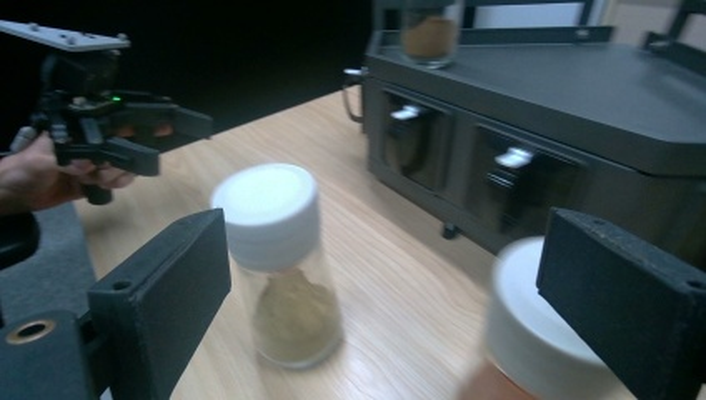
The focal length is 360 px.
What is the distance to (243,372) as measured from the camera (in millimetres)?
249

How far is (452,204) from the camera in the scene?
1.125ft

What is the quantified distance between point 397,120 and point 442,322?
0.18m

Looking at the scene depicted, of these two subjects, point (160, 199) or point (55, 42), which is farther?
point (160, 199)

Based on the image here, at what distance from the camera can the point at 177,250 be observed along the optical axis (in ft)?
0.24

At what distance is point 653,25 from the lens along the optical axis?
123.4 centimetres

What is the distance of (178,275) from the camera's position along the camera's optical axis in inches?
2.80

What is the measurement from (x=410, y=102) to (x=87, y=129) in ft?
0.96

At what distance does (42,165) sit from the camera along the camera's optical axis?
36.3 cm

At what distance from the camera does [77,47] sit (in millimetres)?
311

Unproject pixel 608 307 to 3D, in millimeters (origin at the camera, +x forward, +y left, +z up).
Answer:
(76, -54, -23)

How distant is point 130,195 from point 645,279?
0.52 metres

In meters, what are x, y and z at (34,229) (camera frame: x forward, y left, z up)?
(0.409, 0.362, -0.033)

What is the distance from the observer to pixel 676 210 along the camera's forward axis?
8.22 inches

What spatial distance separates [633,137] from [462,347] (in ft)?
0.55

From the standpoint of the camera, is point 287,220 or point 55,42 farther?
point 55,42

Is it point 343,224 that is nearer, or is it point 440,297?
point 440,297

